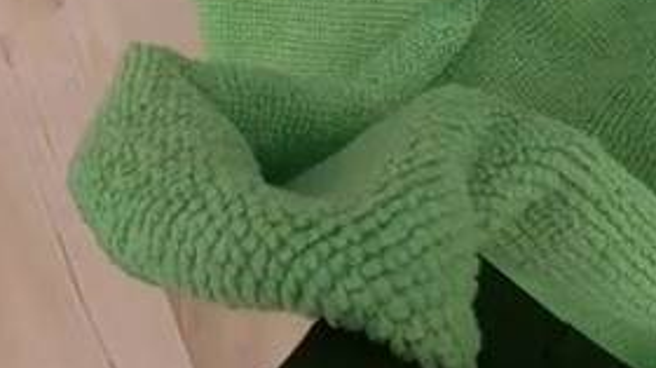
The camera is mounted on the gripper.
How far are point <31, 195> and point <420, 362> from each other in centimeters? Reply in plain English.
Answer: I'd say 20.1 cm.
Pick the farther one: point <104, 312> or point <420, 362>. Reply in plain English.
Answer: It would be point <104, 312>.
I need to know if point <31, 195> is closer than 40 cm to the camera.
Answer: Yes.
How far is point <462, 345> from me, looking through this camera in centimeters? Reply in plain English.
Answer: Roughly 7.8 cm.
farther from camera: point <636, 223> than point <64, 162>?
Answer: No.
